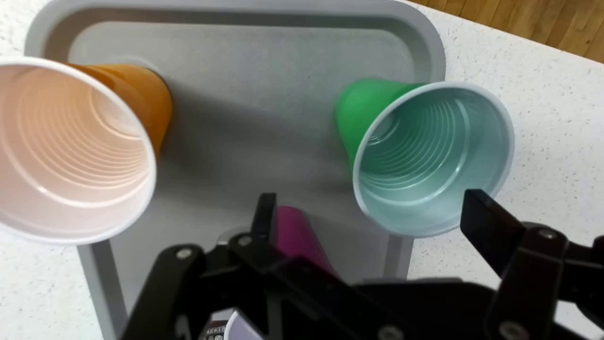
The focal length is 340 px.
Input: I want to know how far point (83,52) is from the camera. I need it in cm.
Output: 24.7 cm
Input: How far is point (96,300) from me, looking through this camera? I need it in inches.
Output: 12.5 in
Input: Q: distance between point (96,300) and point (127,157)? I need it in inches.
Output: 6.4 in
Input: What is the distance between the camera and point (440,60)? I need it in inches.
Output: 10.7 in
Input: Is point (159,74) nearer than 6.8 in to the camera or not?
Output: nope
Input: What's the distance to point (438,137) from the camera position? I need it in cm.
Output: 24.5 cm
